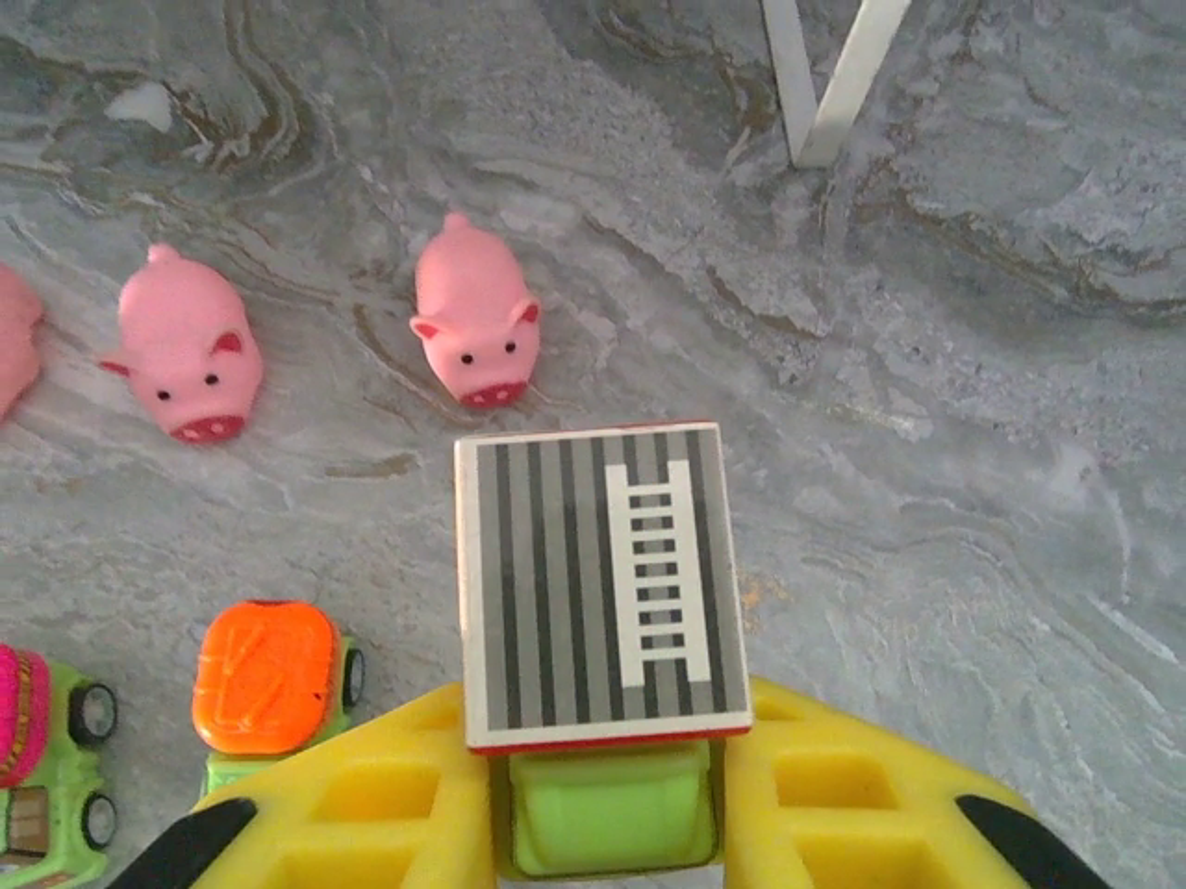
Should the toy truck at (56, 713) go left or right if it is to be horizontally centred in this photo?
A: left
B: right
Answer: B
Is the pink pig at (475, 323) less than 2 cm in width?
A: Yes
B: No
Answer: B
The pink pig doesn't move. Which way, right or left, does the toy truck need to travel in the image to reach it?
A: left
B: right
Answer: B
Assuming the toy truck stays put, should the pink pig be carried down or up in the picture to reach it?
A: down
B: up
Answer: A
